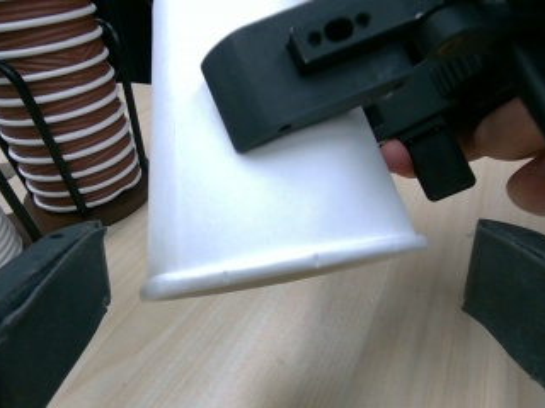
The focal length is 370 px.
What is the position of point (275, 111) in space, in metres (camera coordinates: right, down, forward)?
(0.000, -0.015, 0.060)

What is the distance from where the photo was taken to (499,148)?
0.364 feet

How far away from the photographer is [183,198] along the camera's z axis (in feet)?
0.22

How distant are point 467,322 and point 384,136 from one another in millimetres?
118

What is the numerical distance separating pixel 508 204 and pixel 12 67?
33.3 centimetres

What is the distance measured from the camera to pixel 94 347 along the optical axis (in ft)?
0.64

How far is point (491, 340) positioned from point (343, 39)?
18.5 cm

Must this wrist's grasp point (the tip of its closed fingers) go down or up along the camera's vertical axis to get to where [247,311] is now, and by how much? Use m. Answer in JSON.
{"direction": "down", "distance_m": 0.054}

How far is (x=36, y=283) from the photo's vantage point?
0.07 meters

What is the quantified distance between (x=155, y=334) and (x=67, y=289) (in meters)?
0.13

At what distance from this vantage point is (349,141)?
7.2 cm

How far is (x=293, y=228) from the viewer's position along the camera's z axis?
0.06m

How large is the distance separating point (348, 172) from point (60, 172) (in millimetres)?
234

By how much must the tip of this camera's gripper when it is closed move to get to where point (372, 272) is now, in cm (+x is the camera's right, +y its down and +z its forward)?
(5.5, 3.4, 11.2)

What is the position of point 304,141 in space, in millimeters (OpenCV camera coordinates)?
(6, -12, 69)

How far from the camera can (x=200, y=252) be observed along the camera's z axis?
0.208ft

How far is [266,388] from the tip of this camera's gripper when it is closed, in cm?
10.0

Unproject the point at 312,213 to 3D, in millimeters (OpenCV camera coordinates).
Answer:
(7, 2, 66)

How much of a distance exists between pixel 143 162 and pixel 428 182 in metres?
0.23

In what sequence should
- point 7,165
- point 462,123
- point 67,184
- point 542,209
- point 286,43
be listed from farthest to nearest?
point 7,165 > point 67,184 > point 462,123 > point 542,209 > point 286,43

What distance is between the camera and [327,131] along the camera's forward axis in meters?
0.07

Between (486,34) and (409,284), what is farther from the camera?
(409,284)

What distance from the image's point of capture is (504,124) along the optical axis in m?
0.10

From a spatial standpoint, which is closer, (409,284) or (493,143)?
(493,143)

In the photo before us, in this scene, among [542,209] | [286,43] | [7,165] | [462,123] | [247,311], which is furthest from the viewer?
[7,165]

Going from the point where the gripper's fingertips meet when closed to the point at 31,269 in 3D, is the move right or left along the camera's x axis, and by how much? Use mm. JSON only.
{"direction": "left", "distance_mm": 54}

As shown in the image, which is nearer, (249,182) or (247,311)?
(249,182)
